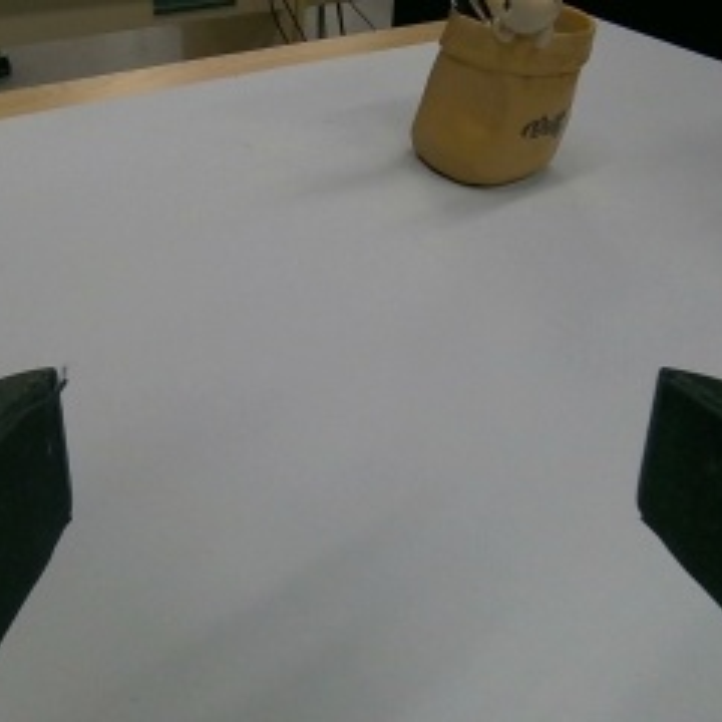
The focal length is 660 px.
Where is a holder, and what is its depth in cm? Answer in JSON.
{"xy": [497, 100], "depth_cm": 32.2}
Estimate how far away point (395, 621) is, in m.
0.172
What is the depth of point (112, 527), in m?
0.187
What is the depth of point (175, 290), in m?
0.272
